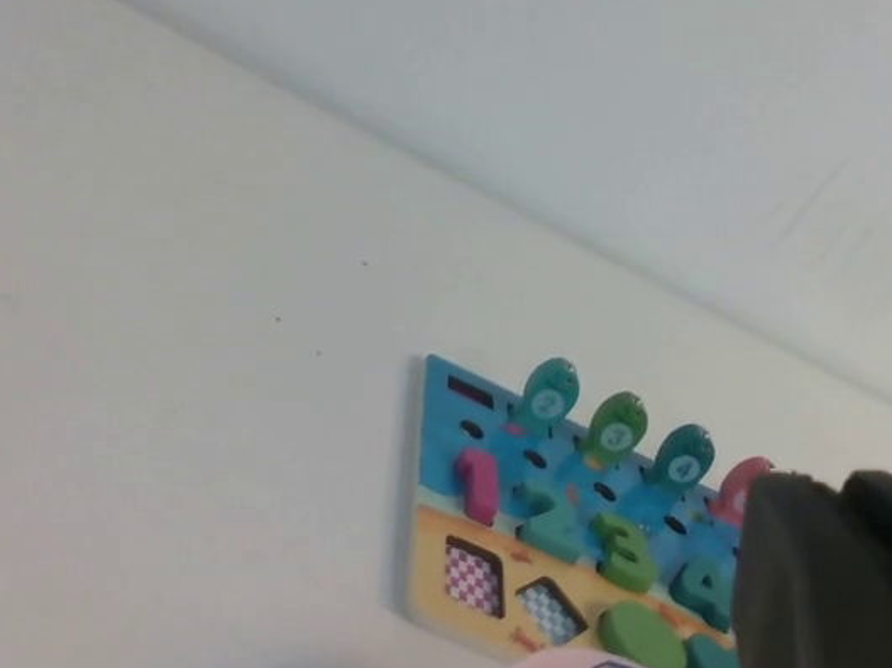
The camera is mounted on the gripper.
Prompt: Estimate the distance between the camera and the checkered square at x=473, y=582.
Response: 36.5 cm.

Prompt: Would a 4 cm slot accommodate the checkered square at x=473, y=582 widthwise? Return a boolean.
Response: True

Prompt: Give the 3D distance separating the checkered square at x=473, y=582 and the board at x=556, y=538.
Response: 4.7 cm.

